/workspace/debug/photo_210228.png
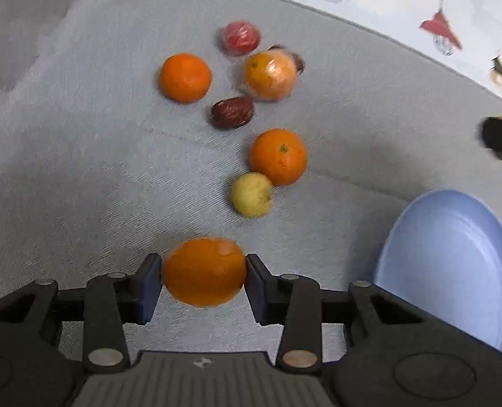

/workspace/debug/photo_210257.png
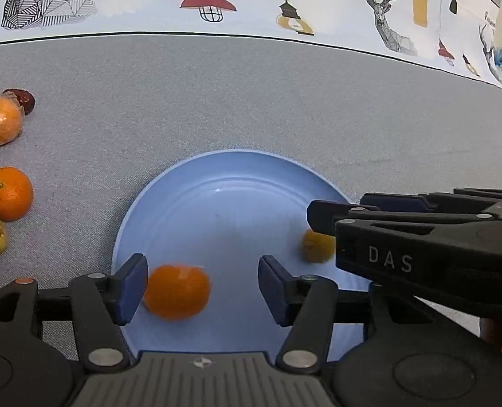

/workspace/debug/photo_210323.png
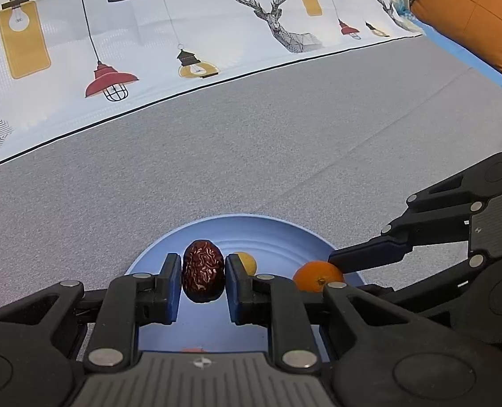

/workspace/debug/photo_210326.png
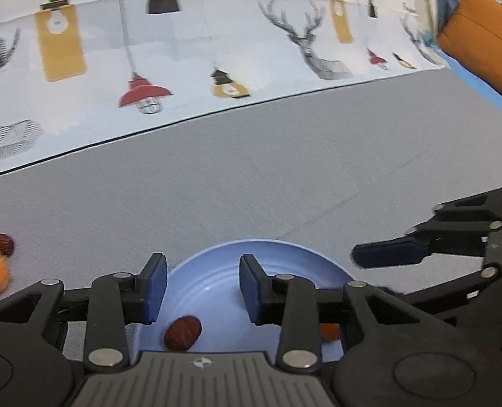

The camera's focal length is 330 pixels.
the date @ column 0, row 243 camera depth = 0.224 m.
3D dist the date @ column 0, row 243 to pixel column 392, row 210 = 0.428 m.
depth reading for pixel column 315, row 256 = 0.291 m.
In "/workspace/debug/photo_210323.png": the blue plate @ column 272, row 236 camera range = 0.287 m.
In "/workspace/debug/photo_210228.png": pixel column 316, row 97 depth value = 0.268 m.
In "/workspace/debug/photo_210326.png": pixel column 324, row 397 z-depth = 0.050 m.
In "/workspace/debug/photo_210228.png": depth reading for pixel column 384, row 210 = 0.245 m.
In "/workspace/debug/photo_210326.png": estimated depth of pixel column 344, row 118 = 0.523 m.
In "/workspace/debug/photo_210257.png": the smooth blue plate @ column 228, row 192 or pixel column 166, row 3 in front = The smooth blue plate @ column 228, row 192.
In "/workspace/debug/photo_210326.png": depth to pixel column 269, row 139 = 0.438 m.
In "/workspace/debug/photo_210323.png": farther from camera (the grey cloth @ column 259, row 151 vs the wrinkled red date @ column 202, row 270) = The grey cloth.
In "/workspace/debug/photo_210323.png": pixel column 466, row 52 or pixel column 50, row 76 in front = Pixel column 50, row 76.
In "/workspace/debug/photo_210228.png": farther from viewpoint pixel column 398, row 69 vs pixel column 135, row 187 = Pixel column 398, row 69.
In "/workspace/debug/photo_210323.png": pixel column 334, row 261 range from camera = 0.221 m.
